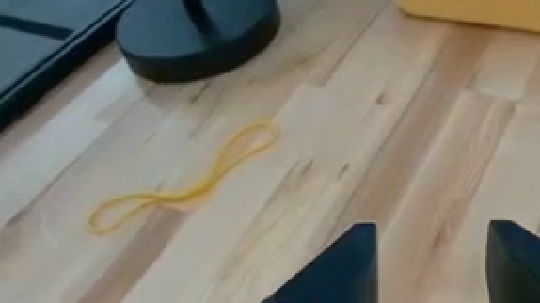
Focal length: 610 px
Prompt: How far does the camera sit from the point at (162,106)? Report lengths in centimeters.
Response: 53.9 cm

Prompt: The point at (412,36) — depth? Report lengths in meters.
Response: 0.521 m

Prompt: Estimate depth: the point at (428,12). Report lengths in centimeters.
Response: 52.8 cm

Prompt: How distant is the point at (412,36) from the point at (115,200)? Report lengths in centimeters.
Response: 27.6 cm

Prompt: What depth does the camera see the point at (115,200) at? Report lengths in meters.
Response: 0.469 m

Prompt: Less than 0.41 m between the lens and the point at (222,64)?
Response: no

